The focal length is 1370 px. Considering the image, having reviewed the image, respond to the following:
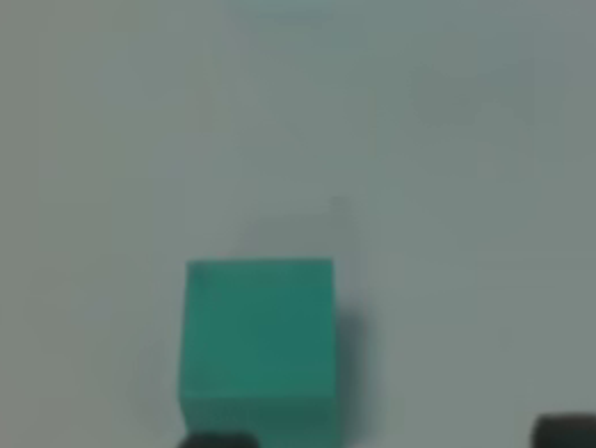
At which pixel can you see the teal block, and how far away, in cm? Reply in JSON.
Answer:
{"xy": [259, 355], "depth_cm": 35.5}

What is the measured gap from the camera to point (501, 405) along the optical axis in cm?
38.5

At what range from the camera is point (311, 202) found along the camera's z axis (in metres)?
0.428

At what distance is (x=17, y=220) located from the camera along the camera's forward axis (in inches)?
16.87

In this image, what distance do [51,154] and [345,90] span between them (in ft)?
0.322

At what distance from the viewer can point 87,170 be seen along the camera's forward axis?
43.8 cm

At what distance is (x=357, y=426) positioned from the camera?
0.384 meters

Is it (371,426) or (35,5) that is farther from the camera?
(35,5)

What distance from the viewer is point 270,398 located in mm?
351

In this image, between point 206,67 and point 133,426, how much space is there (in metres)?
0.133

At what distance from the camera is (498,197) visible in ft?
1.396

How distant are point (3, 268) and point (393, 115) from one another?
0.132m

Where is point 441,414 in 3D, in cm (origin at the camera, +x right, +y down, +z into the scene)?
(4.0, 5.3, 38.5)

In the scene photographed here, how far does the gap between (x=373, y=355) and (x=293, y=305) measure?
44 mm

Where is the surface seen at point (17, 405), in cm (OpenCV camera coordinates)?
(-7.9, 5.1, 39.2)

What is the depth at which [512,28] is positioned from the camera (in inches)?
18.36
